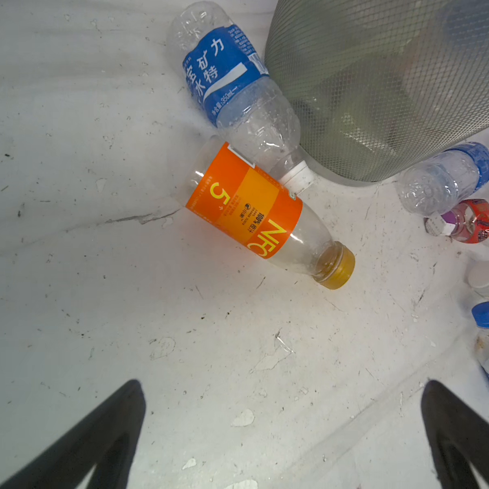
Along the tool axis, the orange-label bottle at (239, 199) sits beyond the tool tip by 128 mm.
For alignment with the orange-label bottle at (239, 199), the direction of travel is left.
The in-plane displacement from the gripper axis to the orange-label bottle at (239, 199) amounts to 30 mm to the left and 24 mm up.
